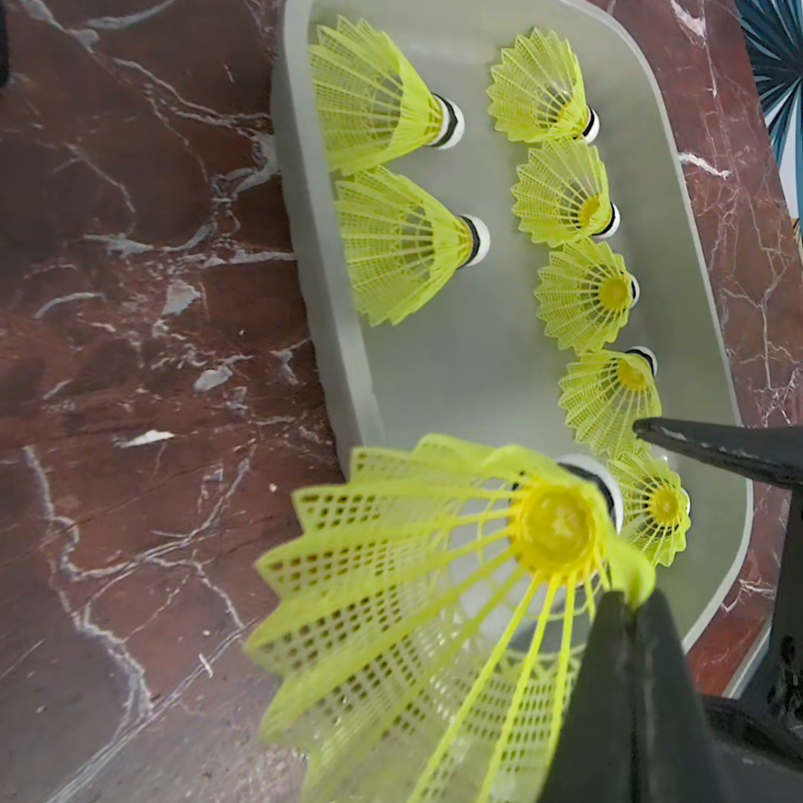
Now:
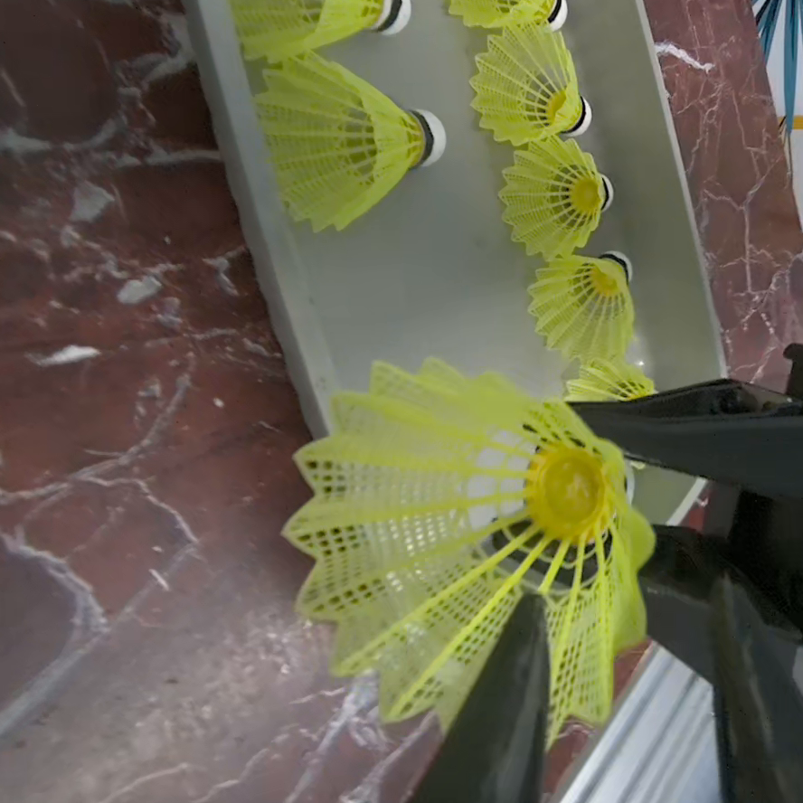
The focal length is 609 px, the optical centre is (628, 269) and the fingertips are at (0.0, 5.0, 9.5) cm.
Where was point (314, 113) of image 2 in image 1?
[376, 218]
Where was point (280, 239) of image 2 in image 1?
[349, 331]
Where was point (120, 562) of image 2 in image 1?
[172, 645]
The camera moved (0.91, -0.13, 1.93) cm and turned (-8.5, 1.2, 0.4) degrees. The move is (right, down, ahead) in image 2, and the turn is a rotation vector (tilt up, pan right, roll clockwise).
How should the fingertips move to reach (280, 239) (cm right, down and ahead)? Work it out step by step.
Same point in image 1: (349, 331)
Lens distortion: small
Corrected for the turn = (349, 331) rotated by (8.5, -1.2, -0.4) degrees = (335, 243)
Shift in x = 335 - 280 = 55 px
Pixels from centre = 335 - 628 = -293 px
Depth = (focal length · move right - pixels from centre · move ahead) / shift = (609 · 0.91 - (-293) · 1.93) / 55 = (554.19 - (-565.49)) / 55 = 1119.68 / 55 = 20.4 cm
Right of the camera = (x - centre x) · depth / focal length = (280 - 628) · 20.4 / 609 = -11.7 cm
Down from the camera = (y - centre y) · depth / focal length = (239 - 269) · 20.4 / 609 = -1.0 cm
Offset = (right, down, depth) - fingertips = (-11.7, -1.0, 20.4) - (0.0, 5.0, 9.5) = (-11.7, -6.0, 10.9) cm
Is that point where the fingertips would close? no
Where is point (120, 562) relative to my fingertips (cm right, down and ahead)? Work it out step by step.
Same point in image 1: (172, 645)
Lens distortion: small
Corrected for the turn = (172, 645) rotated by (8.5, -1.2, -0.4) degrees = (190, 537)
Shift in x = 190 - 120 = 70 px
Pixels from centre = 190 - 628 = -438 px
Depth = (focal length · move right - pixels from centre · move ahead) / shift = (609 · 0.91 - (-438) · 1.93) / 70 = (554.19 - (-845.34)) / 70 = 1399.53 / 70 = 20.0 cm
Right of the camera ≈ -16.8 cm
Down from the camera ≈ 9.0 cm
Offset = (right, down, depth) - fingertips = (-16.8, 9.0, 20.0) - (0.0, 5.0, 9.5) = (-16.8, 4.0, 10.5) cm
Is that point where the fingertips would close? no
